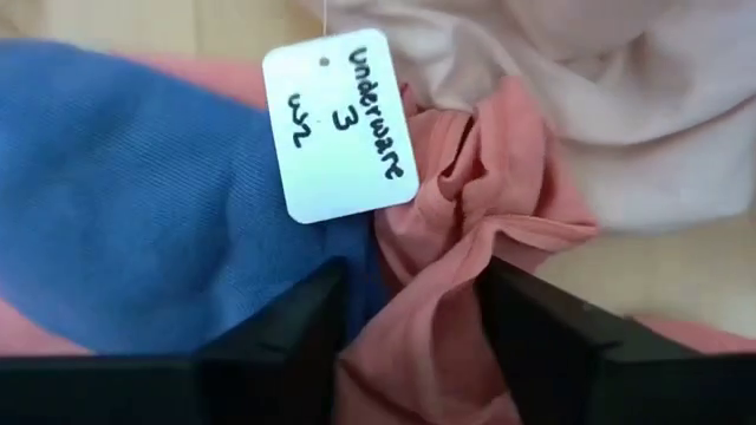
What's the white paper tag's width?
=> Roughly 3.3 centimeters.
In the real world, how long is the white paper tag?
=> Roughly 4.6 centimeters.
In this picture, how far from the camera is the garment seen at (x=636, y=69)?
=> Roughly 11.6 centimeters.
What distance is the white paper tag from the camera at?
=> Roughly 9.4 centimeters.
